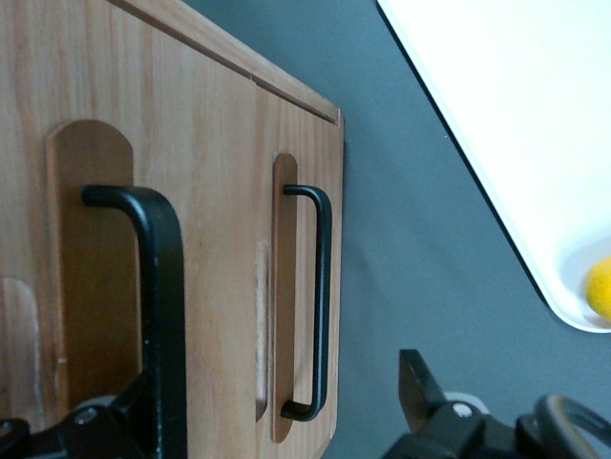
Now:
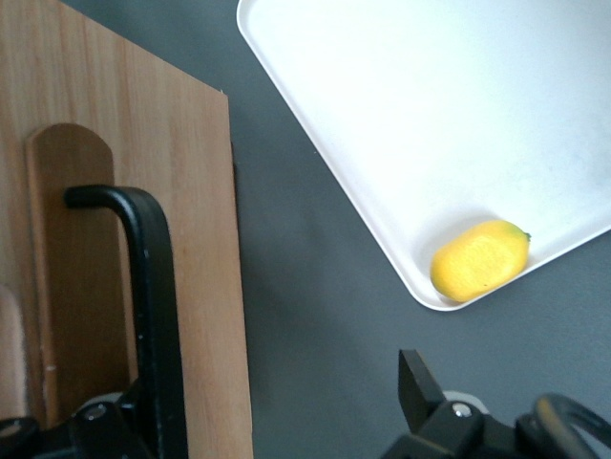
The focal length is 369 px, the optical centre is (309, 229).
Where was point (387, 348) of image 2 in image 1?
[507, 364]
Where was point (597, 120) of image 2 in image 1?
out of view
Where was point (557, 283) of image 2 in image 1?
out of view
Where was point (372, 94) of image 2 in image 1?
[532, 74]
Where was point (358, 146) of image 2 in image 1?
[504, 135]
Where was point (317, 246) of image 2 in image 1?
[436, 243]
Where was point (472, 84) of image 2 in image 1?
out of view
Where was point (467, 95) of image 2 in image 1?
out of view
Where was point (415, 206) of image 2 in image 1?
[569, 210]
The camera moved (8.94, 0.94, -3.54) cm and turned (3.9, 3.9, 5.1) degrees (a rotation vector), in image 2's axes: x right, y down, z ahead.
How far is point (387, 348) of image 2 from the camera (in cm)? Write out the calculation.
Same point in image 1: (507, 364)
Lens distortion: small
With the camera's turn undone = (507, 364) rotated by (-3.9, -3.9, -5.1) degrees = (492, 371)
Shift in x = 492 - 387 = 105 px
Pixels from centre = 492 - 309 = 183 px
Depth = (focal length * move right - pixels from centre * move ahead) / shift = (369 * 8.94 - 183 * (-3.54)) / 105 = (3298.86 - (-647.82)) / 105 = 3946.68 / 105 = 37.6 cm
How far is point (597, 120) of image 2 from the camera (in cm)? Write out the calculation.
Same point in image 1: out of view, so can't triangulate
Depth by eye ~ 29.2 cm
